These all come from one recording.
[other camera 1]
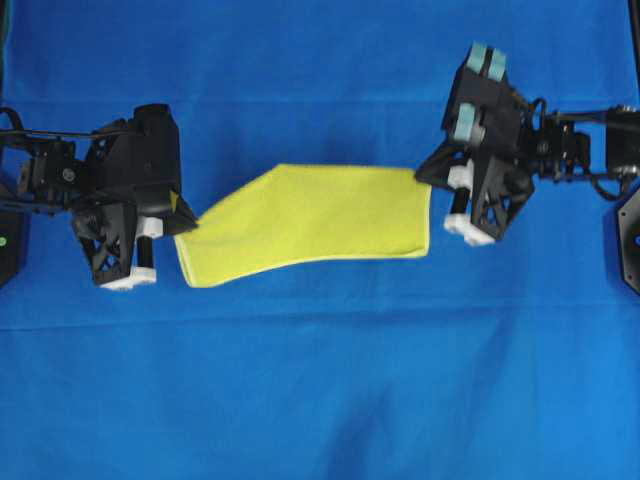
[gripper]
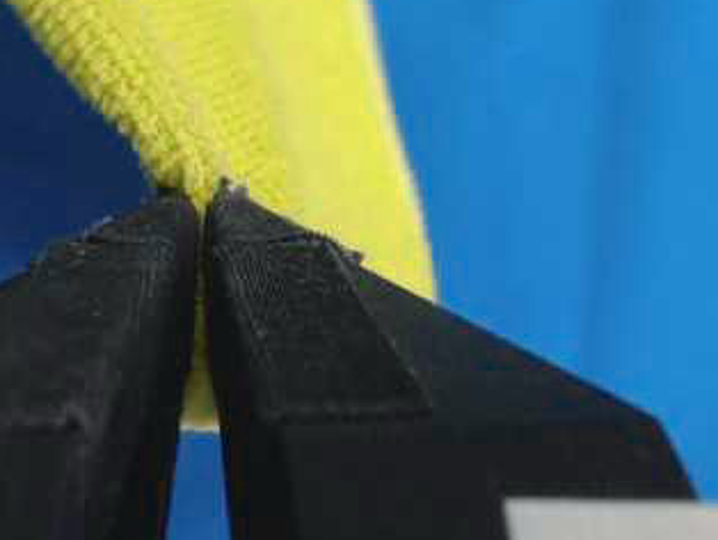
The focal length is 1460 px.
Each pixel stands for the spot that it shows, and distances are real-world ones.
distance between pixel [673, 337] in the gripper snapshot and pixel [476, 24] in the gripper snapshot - 7.2 centimeters
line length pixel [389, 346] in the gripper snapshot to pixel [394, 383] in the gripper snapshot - 0.9 centimeters
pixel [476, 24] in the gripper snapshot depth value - 28.7 centimeters
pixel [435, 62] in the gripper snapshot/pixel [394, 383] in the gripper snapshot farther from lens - pixel [435, 62] in the gripper snapshot
